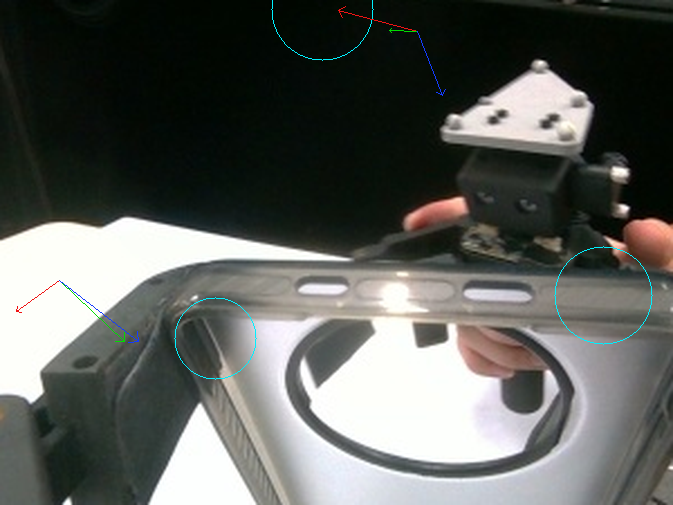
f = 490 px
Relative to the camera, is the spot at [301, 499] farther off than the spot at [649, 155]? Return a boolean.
False
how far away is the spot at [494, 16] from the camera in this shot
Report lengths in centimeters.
About 99.0 cm
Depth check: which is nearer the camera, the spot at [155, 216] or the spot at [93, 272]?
The spot at [93, 272]
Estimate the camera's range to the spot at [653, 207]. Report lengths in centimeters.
About 104.1 cm
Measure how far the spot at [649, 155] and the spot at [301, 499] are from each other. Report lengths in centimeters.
About 116.1 cm
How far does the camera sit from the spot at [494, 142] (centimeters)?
About 18.7 cm
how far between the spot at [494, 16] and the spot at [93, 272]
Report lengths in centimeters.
About 91.5 cm
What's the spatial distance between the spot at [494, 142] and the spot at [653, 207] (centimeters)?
About 107.2 cm
